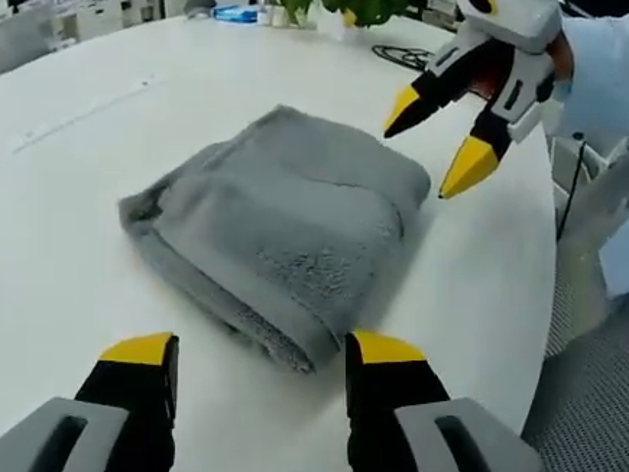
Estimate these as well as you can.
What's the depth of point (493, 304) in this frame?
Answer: about 21.0 centimeters
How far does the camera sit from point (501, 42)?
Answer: about 17.4 centimeters
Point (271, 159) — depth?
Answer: about 21.0 centimeters
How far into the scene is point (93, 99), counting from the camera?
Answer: about 34.2 centimeters
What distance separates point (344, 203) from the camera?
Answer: about 18.5 centimeters
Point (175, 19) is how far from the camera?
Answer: about 76.7 centimeters
